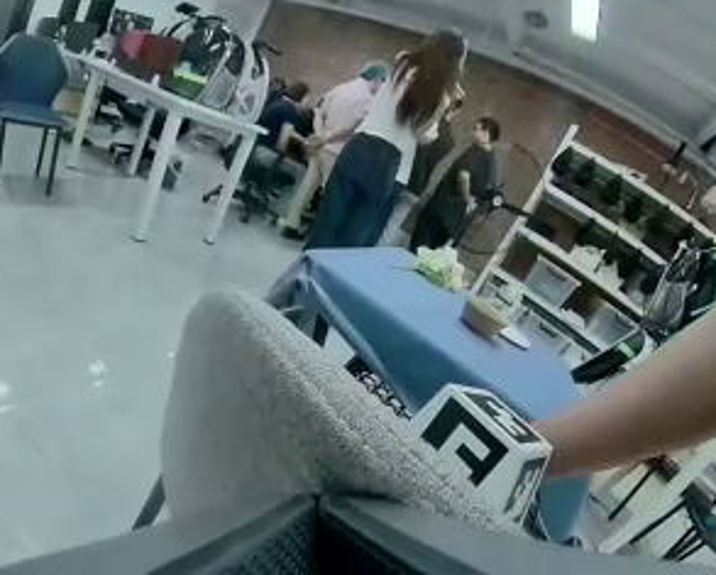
From the viewpoint of this photo, point (145, 128) is two hundred fifty-eight centimetres away.
From the viewpoint of this photo, point (524, 294) is three hundred thirty-three centimetres away.
From the viewpoint of this photo, point (179, 192) is two hundred eighty-six centimetres away.
From the viewpoint of this photo, point (328, 292) is sixty-six centimetres away.
From the viewpoint of this photo, point (257, 84) is one hundred eighty-three centimetres away.
From the viewpoint of this photo, point (377, 28) is four hundred thirty-seven centimetres away.
In this image, the depth of point (79, 417) is roughly eighty centimetres.
